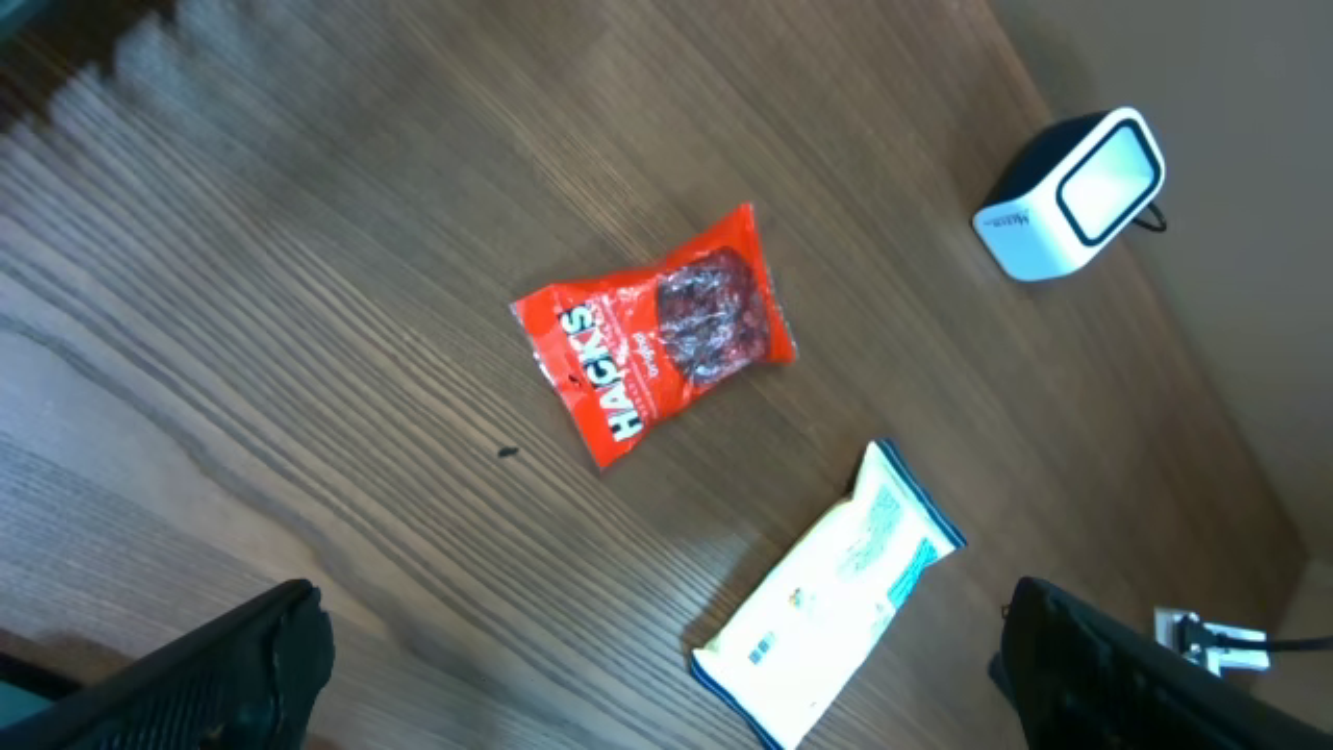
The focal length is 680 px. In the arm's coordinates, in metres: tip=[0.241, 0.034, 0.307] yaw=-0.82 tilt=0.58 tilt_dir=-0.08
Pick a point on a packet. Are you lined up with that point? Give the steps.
Packet: at (646, 332)
Where the gripper would land: (419, 393)
Offset right in the image ≈ 0.128 m
Offset up in the image ≈ 0.036 m
Image right, in the arm's axes = (cos(yaw), sin(yaw)) = (cos(-0.82), sin(-0.82)) = (0.682, -0.731)
Image up, in the arm's axes = (-sin(yaw), cos(yaw)) = (0.731, 0.682)
Move = offset right × image right + offset up × image up = 0.128 × (0.682, -0.731) + 0.036 × (0.731, 0.682) = (0.114, -0.069) m
New position = tip + move = (0.241, 0.034) + (0.114, -0.069) = (0.355, -0.035) m
Length of the move = √(0.114² + (-0.069)²) = 0.133 m
Lined up (within 0.02 m)? 0.133 ≥ 0.02, so no
